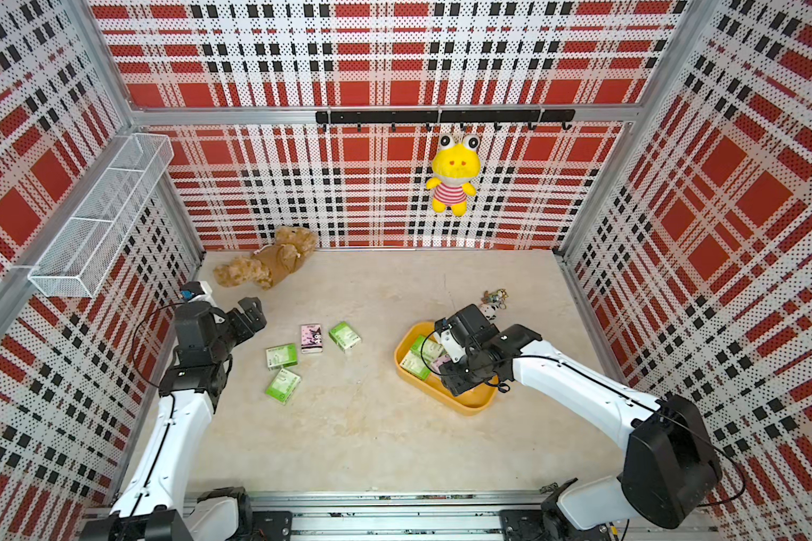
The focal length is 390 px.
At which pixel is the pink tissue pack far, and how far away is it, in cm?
(311, 335), 101.2 cm
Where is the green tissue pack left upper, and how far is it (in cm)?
(283, 355), 97.3 cm
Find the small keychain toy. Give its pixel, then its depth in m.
(500, 296), 1.105 m
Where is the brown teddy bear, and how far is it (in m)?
(291, 246), 1.069 m
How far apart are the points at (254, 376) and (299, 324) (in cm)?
17.8
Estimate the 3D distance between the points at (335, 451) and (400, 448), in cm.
14.3
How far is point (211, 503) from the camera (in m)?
0.629
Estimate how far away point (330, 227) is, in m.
1.234
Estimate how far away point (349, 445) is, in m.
0.862
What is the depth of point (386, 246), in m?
1.294
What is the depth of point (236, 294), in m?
1.114
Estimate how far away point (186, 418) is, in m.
0.515
